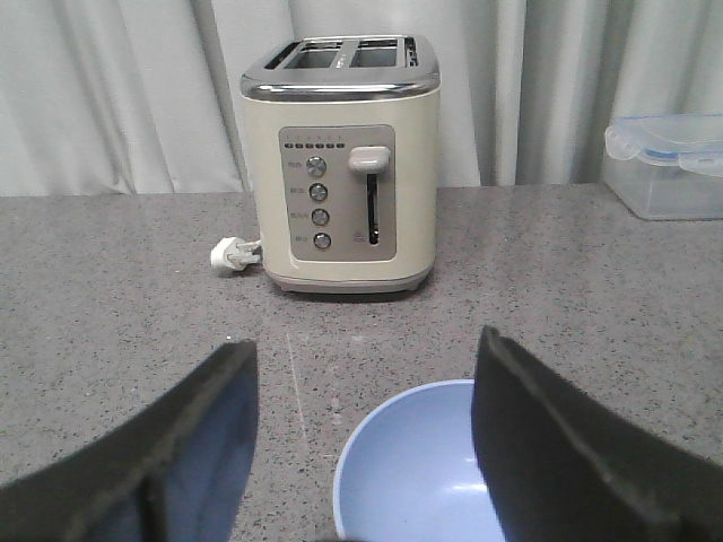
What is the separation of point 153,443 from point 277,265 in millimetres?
382

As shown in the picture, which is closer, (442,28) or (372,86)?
(372,86)

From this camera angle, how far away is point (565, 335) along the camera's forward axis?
1.377 ft

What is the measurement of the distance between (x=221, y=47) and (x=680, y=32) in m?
0.50

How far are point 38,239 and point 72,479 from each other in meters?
0.62

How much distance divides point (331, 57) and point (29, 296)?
35.4 cm

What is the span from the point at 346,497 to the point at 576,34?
21.85 inches

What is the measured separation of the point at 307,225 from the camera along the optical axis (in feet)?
1.40

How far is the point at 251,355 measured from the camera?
0.11 meters

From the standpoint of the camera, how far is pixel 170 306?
1.557 ft

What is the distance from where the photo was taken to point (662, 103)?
2.137ft

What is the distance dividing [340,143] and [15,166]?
51.1 cm

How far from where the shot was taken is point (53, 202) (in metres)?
0.69

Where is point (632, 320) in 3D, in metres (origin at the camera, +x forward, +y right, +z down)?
(0.433, 0.209, 0.058)

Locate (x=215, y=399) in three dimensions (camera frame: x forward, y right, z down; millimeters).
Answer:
(89, -24, 25)

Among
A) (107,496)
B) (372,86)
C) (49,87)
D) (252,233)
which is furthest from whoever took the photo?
(49,87)

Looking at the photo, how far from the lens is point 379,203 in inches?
16.31

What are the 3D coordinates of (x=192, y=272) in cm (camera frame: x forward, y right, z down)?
(52.4, -16.0, 2.5)

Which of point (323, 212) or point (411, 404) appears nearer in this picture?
point (411, 404)

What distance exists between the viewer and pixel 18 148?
678 millimetres

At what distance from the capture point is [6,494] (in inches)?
2.54

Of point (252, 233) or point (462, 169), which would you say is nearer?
point (252, 233)

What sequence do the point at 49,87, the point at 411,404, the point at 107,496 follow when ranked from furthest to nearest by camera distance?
the point at 49,87 > the point at 411,404 > the point at 107,496
